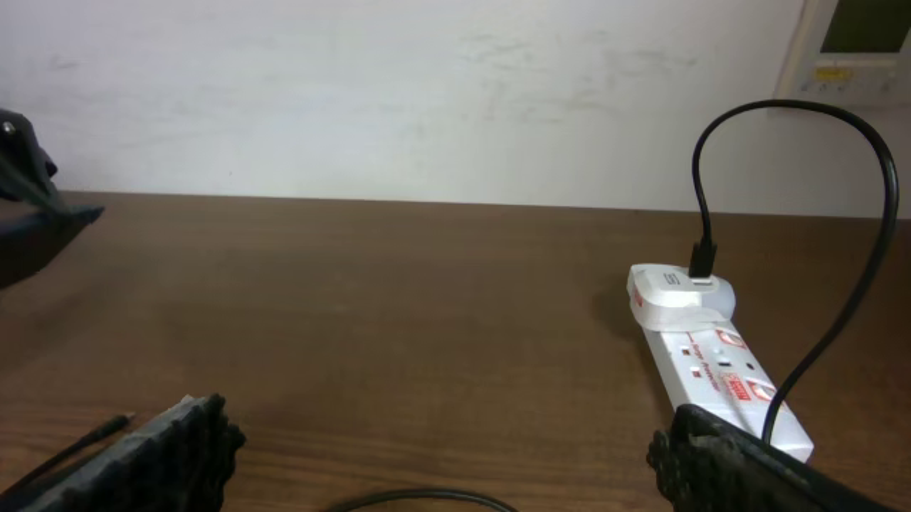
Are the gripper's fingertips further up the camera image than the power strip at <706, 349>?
No.
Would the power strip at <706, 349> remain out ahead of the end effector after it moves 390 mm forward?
No.
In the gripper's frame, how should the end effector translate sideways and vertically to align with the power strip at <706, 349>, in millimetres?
You'd move 183 mm right and 129 mm down.
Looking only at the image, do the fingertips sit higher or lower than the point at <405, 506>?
In the image, the fingertips appear higher than the point at <405, 506>.
